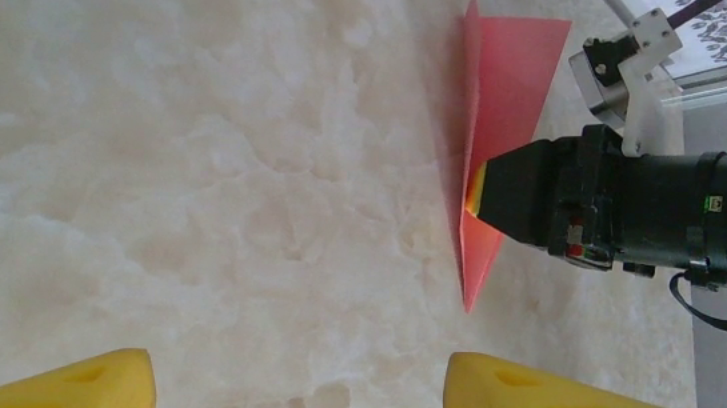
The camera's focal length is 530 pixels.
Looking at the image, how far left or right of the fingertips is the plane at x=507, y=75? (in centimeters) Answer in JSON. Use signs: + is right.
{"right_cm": 14.3}
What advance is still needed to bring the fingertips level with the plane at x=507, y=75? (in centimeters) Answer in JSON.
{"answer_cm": 28.9}
